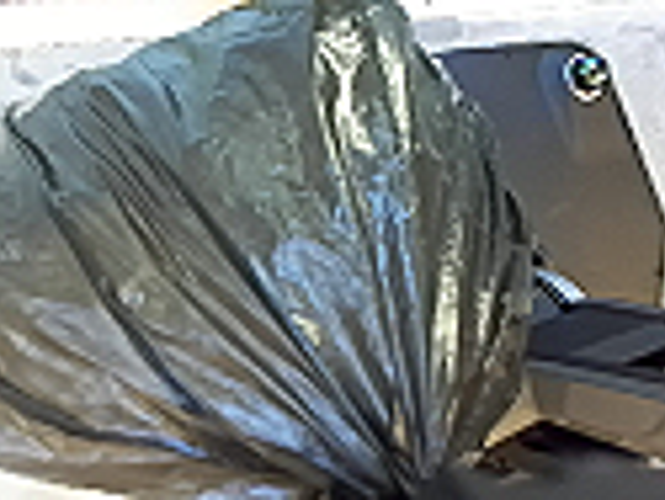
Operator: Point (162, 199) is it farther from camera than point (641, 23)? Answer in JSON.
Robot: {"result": false}
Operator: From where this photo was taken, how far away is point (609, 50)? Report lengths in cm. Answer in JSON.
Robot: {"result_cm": 107.2}
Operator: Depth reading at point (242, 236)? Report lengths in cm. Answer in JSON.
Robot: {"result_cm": 14.0}
